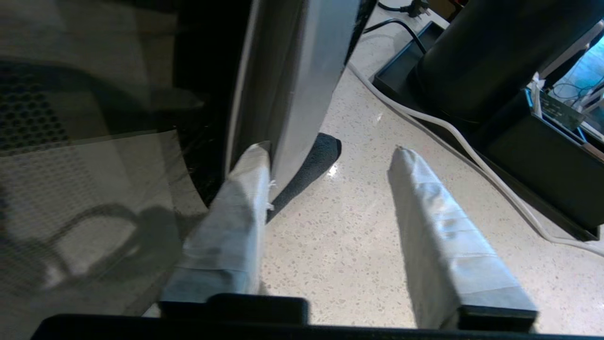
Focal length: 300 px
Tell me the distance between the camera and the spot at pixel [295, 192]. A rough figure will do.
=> 28 cm.
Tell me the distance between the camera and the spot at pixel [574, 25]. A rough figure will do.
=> 30 cm.
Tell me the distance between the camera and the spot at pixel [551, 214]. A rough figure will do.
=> 38 cm.
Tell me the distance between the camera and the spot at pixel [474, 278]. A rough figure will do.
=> 7 cm.
